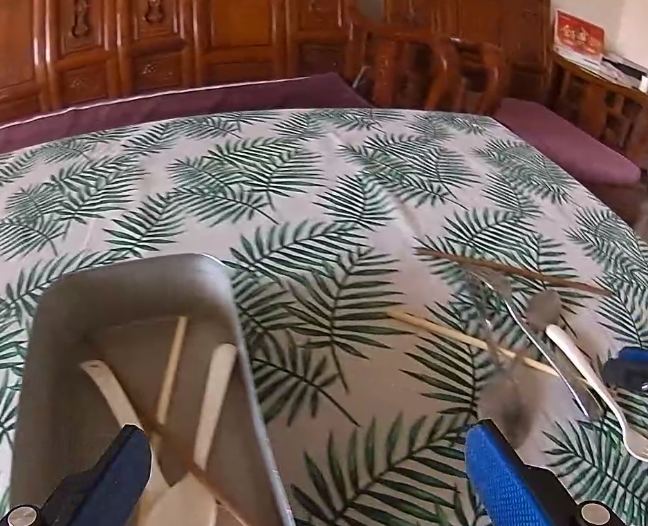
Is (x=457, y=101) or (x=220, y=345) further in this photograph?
(x=457, y=101)

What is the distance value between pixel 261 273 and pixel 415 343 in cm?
13.1

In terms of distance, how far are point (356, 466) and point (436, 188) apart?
348mm

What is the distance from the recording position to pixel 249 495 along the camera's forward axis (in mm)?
193

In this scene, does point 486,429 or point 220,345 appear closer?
point 486,429

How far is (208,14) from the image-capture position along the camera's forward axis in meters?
1.053

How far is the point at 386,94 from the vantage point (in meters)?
1.011

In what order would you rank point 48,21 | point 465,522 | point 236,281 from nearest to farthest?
point 465,522 < point 236,281 < point 48,21

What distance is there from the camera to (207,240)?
0.361 meters

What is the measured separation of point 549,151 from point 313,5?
791mm

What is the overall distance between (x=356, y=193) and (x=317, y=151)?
0.109 meters

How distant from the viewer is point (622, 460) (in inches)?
8.53

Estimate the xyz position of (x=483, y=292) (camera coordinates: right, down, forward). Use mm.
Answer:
(134, 23, 339)

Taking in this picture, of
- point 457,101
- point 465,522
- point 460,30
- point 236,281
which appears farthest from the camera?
point 460,30

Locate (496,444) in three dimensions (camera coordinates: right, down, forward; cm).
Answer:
(4.5, 4.6, 9.7)

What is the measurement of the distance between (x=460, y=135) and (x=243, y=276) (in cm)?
47.1

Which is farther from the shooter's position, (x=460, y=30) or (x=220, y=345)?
(x=460, y=30)

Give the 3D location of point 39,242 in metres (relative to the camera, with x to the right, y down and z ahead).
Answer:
(-0.272, -0.027, 0.344)

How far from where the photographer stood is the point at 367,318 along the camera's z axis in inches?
11.98

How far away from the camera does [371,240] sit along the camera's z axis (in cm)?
37.8

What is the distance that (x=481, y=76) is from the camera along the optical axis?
876 mm

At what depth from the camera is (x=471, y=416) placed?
244mm

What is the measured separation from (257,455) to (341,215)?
251 mm
